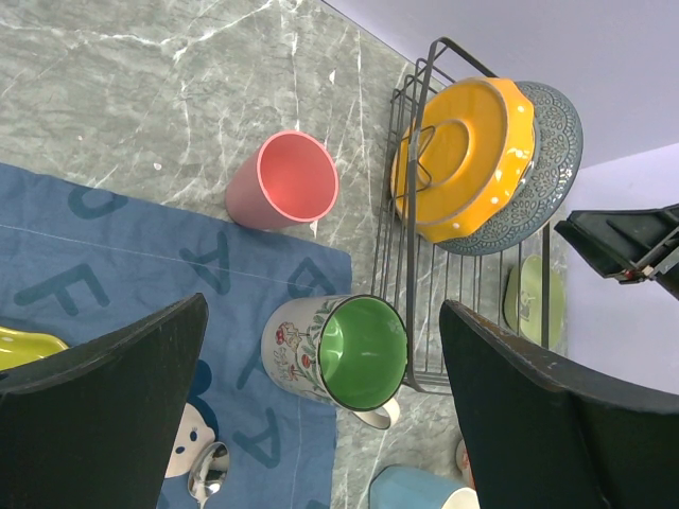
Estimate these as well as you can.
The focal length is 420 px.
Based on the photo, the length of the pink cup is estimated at 0.108 m.
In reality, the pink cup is 0.076 m wide.
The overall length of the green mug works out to 0.139 m.
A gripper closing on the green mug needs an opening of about 0.099 m.
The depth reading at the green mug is 0.453 m.
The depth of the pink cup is 0.410 m.
